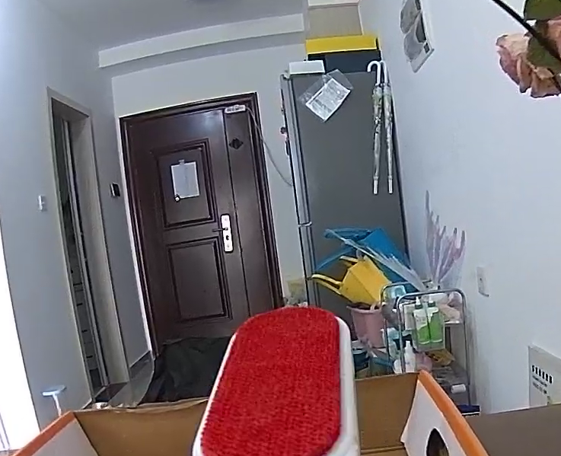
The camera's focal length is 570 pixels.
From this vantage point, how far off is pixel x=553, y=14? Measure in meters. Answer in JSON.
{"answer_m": 0.35}
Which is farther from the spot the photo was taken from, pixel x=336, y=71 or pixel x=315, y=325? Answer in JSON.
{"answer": "pixel x=336, y=71"}
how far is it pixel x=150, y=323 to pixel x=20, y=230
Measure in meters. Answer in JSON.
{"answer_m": 2.18}
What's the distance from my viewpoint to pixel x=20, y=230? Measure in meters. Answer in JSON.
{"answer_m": 2.83}
